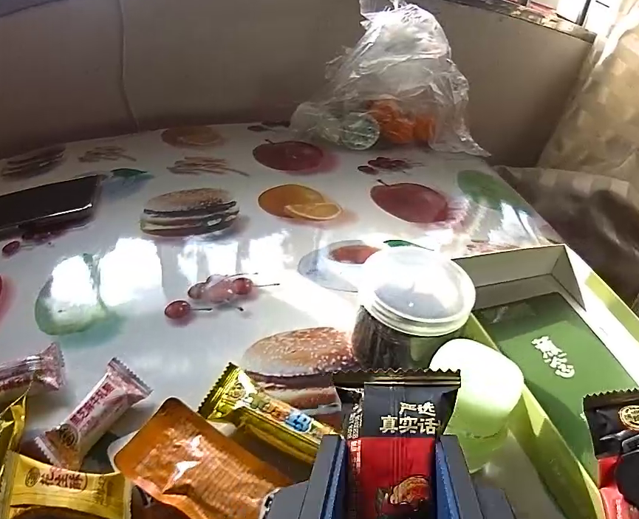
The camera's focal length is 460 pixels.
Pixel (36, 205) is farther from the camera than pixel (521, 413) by 16.0 centimetres.
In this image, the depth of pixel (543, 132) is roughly 76.0 centimetres.
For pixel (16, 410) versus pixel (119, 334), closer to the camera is pixel (16, 410).
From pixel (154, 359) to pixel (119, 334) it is 3.7 centimetres.
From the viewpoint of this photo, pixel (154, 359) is 27.7 centimetres away.
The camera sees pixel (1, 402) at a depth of 22.8 centimetres.
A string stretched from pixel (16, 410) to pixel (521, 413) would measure 29.9 centimetres.
